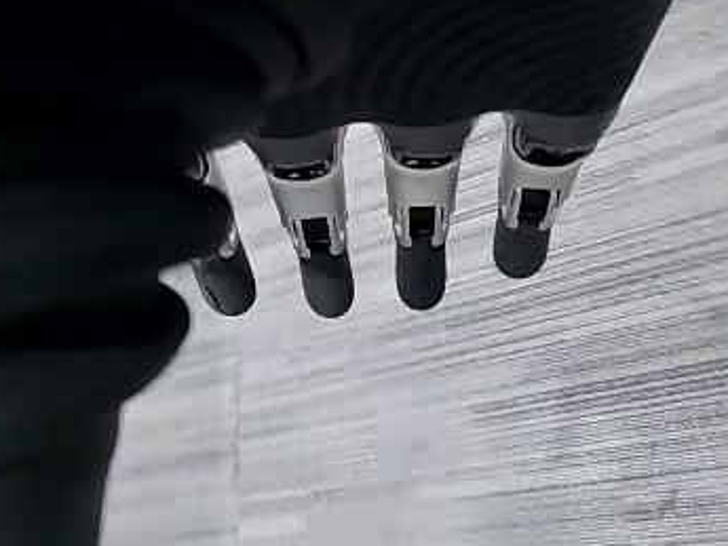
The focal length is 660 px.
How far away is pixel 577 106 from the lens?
0.105 metres

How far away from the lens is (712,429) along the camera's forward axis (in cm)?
59.8

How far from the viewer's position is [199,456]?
100.3 cm

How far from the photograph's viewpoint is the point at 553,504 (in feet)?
2.183

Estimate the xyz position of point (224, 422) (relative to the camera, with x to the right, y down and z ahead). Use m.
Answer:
(-0.205, 0.223, 0.986)

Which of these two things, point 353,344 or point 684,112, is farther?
point 353,344

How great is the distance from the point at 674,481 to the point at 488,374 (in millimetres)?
224

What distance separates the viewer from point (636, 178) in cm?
70.1

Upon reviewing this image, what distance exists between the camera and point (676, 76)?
27.77 inches

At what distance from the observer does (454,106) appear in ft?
0.323

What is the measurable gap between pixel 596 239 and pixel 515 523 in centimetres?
31.9

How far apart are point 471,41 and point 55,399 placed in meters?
0.057

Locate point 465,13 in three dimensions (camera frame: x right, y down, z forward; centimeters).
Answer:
(1.1, -2.7, 7.3)

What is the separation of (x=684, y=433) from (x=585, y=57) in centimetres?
62.1

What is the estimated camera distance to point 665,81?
710 mm

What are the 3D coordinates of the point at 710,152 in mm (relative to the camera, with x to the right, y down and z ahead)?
(347, -120, 665)

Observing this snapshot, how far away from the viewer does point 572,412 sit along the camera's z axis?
676 millimetres

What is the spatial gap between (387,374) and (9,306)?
79.1 cm

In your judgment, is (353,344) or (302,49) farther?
(353,344)

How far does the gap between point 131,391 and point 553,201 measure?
116 millimetres

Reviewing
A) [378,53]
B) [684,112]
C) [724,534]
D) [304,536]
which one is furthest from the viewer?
[304,536]

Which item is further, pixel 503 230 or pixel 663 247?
pixel 663 247

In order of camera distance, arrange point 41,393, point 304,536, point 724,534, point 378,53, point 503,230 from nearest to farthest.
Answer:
point 41,393, point 378,53, point 503,230, point 724,534, point 304,536
